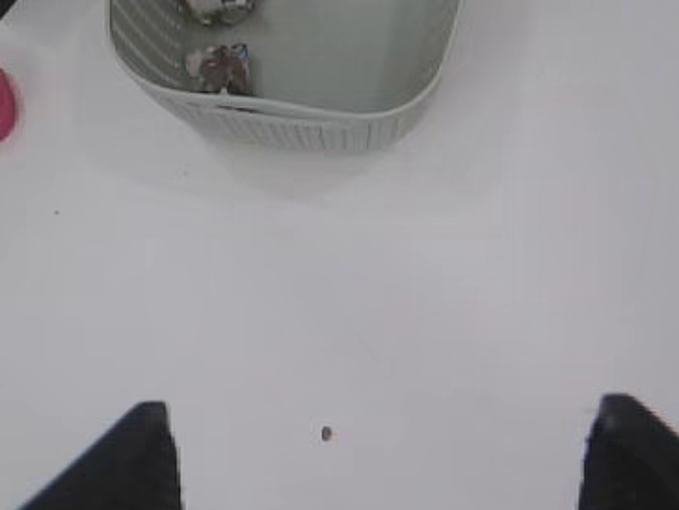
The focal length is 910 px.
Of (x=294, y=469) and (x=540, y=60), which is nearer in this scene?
(x=294, y=469)

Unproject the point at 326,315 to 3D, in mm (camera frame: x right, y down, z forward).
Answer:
(-6, 30, 457)

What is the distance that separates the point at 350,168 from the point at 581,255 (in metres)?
0.126

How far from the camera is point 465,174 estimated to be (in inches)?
18.42

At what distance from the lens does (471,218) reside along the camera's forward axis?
46.3cm

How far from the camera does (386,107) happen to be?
0.475 meters

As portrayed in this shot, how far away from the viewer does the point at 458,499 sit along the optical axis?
1.431 ft

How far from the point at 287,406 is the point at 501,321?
113 millimetres

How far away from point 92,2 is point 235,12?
84 mm

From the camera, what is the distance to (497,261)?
458mm

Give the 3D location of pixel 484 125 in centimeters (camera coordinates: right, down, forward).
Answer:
(7.6, -6.8, 47.3)

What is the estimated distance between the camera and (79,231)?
0.472m

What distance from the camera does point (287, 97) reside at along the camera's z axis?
47.9cm

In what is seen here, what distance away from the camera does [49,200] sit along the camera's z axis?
476 millimetres

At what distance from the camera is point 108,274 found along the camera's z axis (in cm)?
46.7

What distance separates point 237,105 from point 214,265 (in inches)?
4.29

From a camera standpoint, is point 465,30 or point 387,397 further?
point 465,30

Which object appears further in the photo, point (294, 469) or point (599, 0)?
point (599, 0)

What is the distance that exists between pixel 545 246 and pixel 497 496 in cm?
12.4

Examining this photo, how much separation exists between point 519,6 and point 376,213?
13.8 cm

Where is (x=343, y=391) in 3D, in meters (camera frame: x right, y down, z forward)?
(0.002, 0.067, 0.449)
